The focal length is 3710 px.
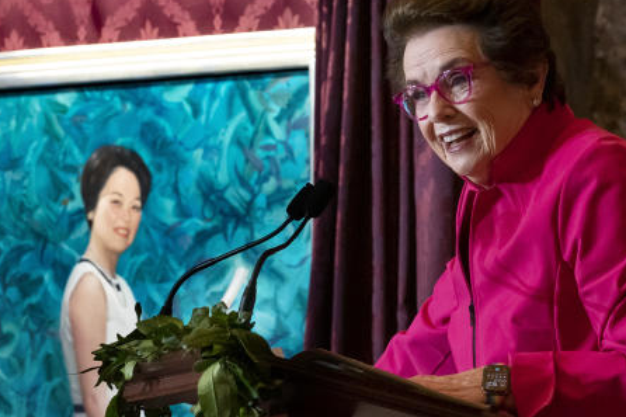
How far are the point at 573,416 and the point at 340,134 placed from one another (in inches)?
159

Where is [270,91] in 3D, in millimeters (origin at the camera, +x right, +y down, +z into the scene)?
(-109, -296, 9435)

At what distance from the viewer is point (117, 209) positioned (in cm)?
971

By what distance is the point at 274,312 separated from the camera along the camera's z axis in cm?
933

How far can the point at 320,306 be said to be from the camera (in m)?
8.81

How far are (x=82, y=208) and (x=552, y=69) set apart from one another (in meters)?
4.27

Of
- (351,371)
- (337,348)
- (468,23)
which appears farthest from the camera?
(337,348)

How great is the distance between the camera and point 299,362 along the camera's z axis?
4.68 meters

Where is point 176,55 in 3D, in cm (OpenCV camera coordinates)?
(-35, -40, 962)

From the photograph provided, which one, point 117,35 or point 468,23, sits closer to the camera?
point 468,23

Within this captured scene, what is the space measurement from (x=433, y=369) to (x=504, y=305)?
55cm

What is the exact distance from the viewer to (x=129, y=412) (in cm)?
510

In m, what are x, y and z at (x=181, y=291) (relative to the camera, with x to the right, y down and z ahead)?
(-0.34, 0.22, 9.63)

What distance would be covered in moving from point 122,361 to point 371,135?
386cm

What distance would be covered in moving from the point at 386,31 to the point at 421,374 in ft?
1.78

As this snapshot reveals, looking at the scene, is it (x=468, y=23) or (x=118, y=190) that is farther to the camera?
(x=118, y=190)

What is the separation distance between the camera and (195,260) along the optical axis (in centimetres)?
957

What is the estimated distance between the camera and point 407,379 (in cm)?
468

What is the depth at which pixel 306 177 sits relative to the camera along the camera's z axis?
30.9 ft

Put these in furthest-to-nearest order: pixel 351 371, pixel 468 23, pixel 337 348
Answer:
pixel 337 348 → pixel 468 23 → pixel 351 371

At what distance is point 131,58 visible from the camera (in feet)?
31.8

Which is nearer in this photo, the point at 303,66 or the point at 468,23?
the point at 468,23

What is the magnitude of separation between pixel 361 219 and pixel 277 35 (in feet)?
2.45
